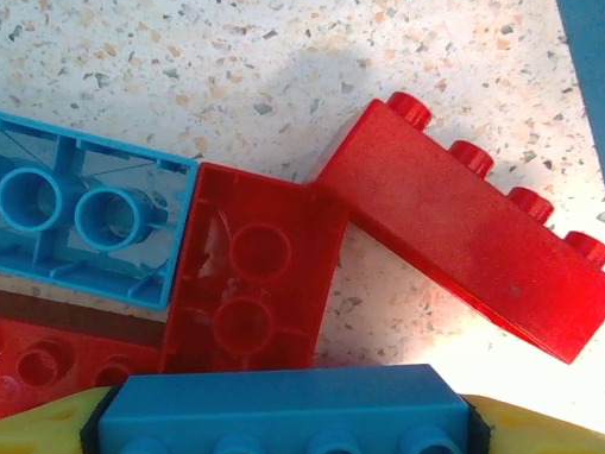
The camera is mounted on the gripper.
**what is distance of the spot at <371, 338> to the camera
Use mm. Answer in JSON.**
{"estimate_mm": 121}

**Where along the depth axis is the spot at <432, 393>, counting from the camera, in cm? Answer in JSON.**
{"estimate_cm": 8.4}

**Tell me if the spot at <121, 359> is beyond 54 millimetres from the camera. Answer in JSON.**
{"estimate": true}

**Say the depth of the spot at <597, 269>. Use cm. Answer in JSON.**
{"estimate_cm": 9.3}

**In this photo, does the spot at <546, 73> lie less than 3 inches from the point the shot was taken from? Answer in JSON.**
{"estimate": false}

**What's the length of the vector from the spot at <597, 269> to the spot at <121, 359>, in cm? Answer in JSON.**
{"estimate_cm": 9.9}

